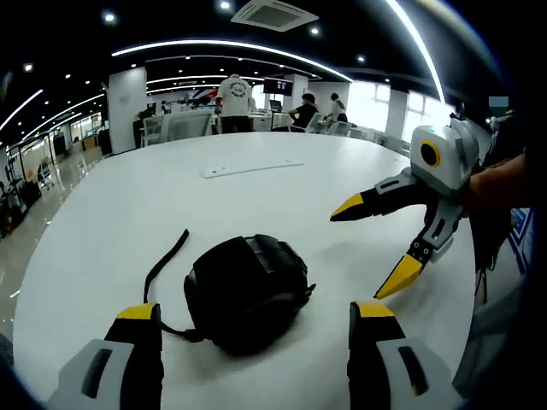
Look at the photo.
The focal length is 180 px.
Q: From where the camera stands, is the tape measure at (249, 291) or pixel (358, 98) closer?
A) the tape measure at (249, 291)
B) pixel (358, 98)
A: A
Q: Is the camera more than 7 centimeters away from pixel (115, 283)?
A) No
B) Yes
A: B
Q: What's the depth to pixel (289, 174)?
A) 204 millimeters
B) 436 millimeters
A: B
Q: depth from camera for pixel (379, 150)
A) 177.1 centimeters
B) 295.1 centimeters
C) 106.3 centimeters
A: C
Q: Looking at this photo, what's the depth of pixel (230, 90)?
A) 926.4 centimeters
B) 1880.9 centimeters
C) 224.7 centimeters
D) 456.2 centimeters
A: C
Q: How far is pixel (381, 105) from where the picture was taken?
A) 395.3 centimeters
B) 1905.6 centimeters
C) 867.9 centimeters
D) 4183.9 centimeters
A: A
